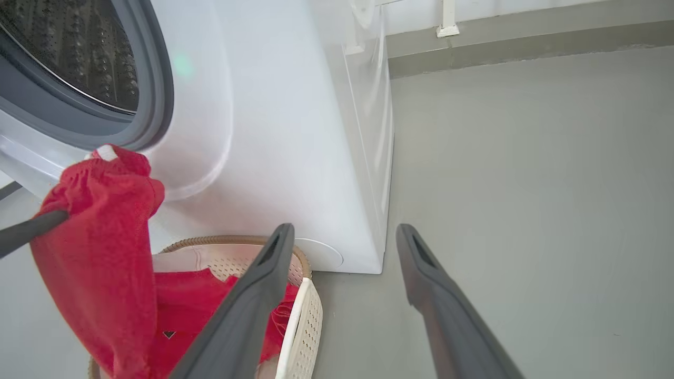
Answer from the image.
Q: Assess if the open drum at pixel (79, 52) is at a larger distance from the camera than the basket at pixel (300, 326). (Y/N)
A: Y
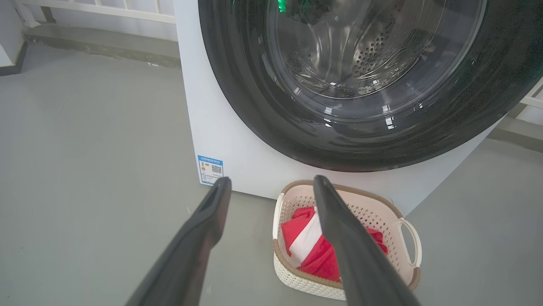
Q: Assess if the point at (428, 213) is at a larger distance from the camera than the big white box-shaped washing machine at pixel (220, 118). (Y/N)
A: Y
